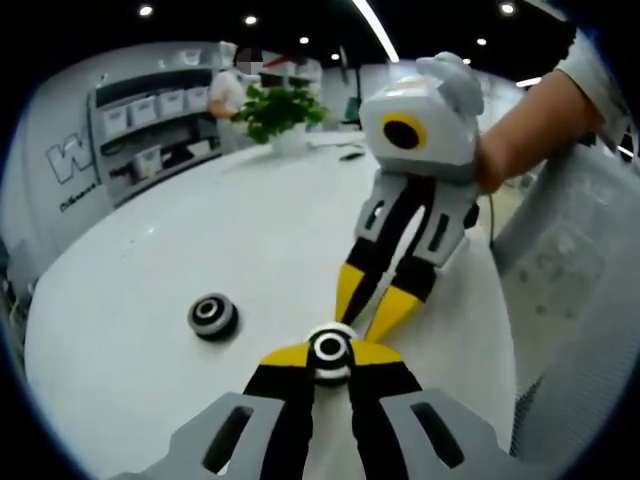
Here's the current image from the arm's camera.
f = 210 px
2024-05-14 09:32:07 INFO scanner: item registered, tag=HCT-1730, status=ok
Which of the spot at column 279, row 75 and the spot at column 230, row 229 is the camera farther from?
spot at column 279, row 75

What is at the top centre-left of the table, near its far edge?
A leafy green potted plant

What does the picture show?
A wide-angle view of a white table where two grippers with yellow-tipped fingers meet at a small round black-and-white object, with shelves, a plant and a person in the background.

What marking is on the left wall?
A large letter W

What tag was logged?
The logged tag was HCT-1730.

